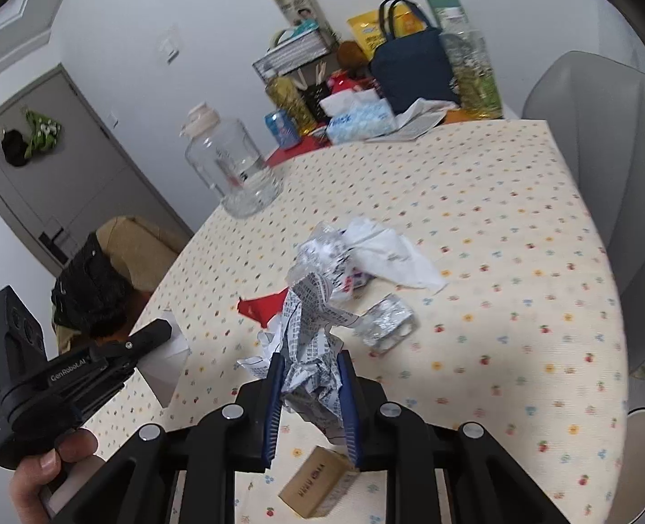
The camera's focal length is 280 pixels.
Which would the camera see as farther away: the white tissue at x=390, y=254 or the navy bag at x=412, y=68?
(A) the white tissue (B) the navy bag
(B) the navy bag
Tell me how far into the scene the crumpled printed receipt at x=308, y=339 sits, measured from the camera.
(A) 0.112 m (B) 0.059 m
(A) 0.112 m
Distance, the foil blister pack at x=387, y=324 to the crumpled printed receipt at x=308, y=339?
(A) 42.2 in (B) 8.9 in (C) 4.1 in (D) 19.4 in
(C) 4.1 in
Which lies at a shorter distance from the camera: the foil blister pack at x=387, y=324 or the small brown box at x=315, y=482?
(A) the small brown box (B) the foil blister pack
(A) the small brown box
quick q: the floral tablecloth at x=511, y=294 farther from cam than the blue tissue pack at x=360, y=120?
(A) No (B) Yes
(A) No
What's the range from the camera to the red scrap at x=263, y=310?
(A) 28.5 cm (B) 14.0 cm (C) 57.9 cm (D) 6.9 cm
(A) 28.5 cm
